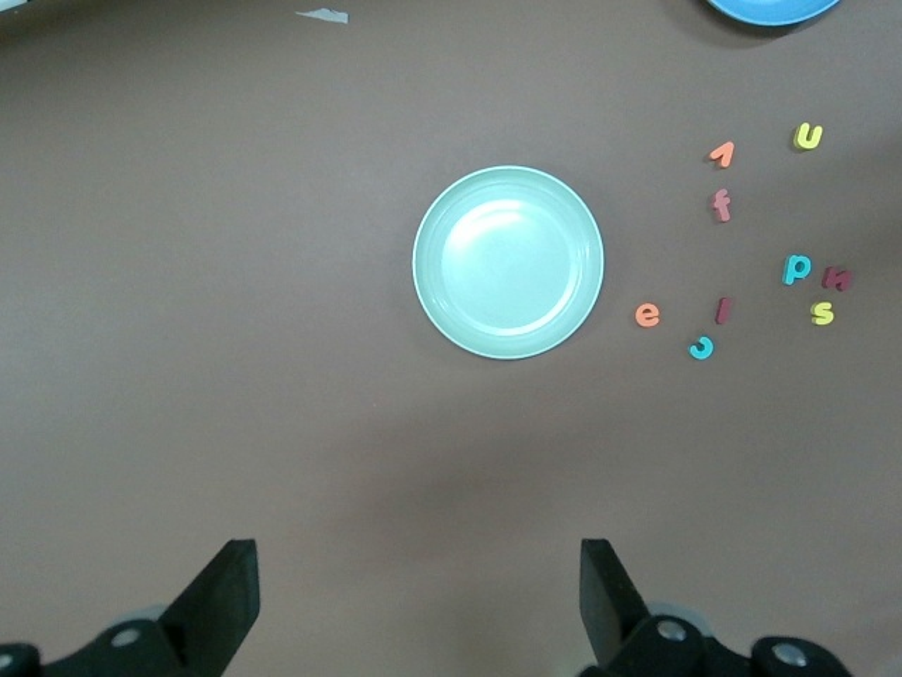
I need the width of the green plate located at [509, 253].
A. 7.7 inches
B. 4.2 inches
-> A
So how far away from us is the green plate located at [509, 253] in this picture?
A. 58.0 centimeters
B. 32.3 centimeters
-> A
